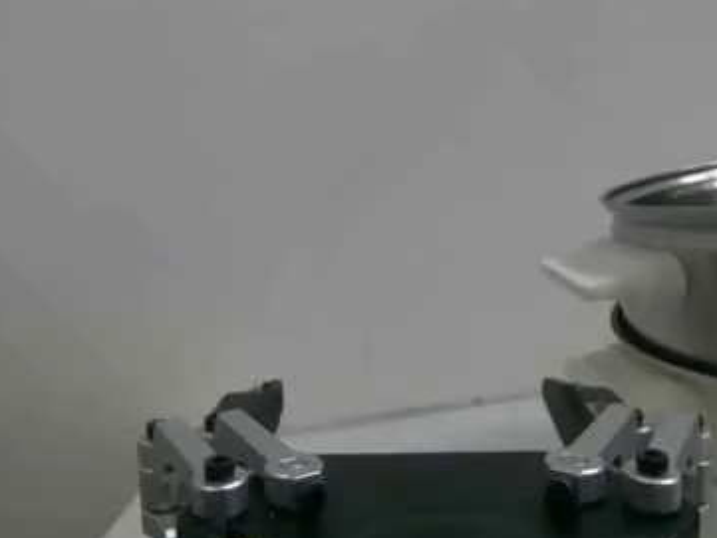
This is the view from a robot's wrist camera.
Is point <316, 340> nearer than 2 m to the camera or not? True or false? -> True
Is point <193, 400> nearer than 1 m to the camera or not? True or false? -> True
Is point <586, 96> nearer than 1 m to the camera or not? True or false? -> True
